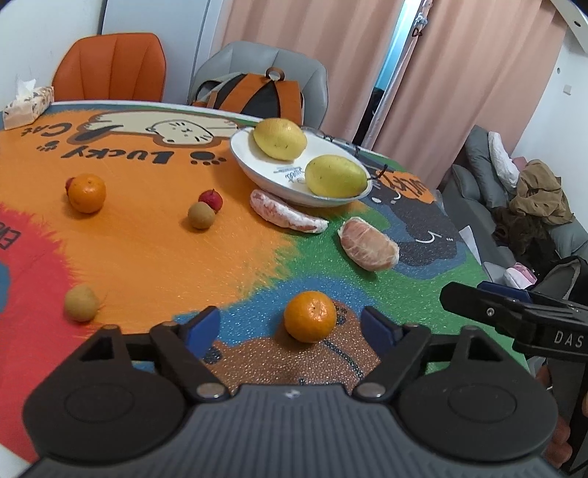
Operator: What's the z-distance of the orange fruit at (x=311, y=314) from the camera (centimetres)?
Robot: About 19.0 cm
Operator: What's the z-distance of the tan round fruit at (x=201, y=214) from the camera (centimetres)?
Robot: About 25.1 cm
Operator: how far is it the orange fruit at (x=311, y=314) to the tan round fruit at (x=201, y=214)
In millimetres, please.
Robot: About 141 mm
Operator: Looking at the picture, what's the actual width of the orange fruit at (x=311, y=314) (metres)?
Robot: About 0.039 m
